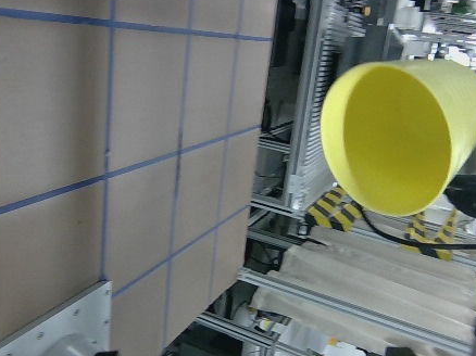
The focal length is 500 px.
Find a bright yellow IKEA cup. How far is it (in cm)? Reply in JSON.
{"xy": [401, 123], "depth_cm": 35.6}
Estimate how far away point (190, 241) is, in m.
1.202
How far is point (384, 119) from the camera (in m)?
0.357
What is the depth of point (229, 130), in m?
1.247
